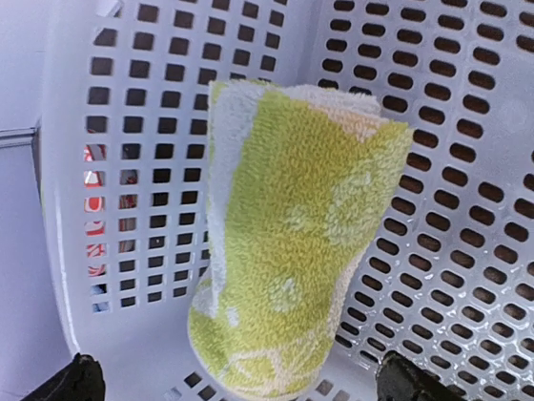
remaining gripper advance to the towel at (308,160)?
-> 0.019m
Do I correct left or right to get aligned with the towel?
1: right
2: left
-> 1
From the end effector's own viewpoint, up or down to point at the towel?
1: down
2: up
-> 2
